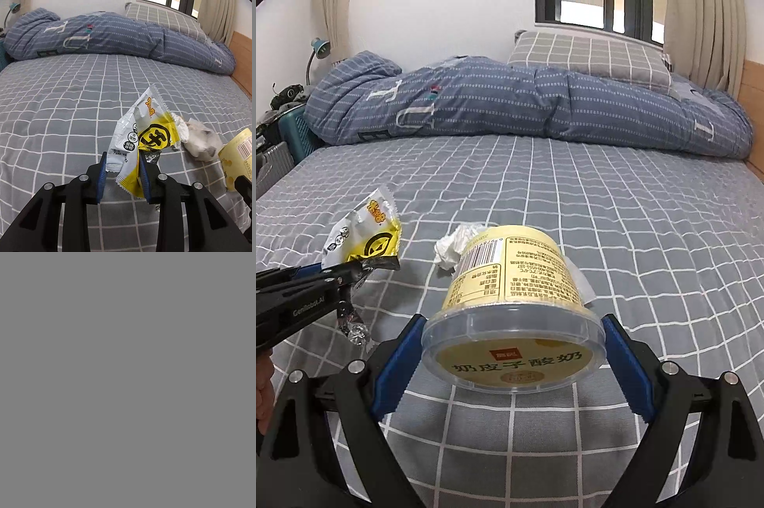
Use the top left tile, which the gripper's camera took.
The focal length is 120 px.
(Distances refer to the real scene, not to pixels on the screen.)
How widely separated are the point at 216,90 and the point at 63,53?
87.4cm

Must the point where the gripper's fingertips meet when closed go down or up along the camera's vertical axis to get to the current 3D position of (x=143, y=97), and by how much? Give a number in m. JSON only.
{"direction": "up", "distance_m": 0.065}

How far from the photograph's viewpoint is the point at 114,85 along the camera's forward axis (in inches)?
13.04

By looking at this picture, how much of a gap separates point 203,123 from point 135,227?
0.278 metres

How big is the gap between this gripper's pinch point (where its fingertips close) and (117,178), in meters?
0.038

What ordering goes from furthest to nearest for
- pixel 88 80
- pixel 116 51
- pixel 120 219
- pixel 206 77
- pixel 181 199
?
pixel 206 77 > pixel 116 51 > pixel 88 80 > pixel 120 219 > pixel 181 199

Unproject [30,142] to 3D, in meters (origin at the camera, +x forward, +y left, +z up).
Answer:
(0.165, 0.174, -0.030)

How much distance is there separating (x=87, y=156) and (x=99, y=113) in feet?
0.313

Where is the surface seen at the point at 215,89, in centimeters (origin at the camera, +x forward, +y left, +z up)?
(48.2, -47.6, 19.4)

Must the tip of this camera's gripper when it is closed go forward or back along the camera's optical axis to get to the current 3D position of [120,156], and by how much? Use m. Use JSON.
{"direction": "back", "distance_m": 0.035}

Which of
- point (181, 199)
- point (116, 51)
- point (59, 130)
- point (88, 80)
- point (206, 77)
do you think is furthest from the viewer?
point (206, 77)

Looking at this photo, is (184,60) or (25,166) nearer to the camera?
(25,166)

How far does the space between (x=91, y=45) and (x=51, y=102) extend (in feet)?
1.445

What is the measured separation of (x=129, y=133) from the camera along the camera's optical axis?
0.100 metres

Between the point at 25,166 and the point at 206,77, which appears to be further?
the point at 206,77

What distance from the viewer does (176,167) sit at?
0.587 feet

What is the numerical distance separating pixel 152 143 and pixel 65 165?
126 millimetres

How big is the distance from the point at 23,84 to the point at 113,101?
1.186 feet

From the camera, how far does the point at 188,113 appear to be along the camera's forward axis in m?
0.285

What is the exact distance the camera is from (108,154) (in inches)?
3.84

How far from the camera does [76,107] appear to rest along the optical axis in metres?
0.238

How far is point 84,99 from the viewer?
262mm

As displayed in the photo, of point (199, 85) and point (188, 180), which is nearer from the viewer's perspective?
point (188, 180)

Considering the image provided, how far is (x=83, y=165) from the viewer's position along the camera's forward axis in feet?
0.524

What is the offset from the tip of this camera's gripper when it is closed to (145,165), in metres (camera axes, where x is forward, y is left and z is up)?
(-0.041, -0.020, 0.005)

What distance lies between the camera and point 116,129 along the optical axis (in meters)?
0.099

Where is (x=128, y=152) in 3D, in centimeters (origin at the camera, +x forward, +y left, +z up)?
(9.3, -0.2, -2.1)
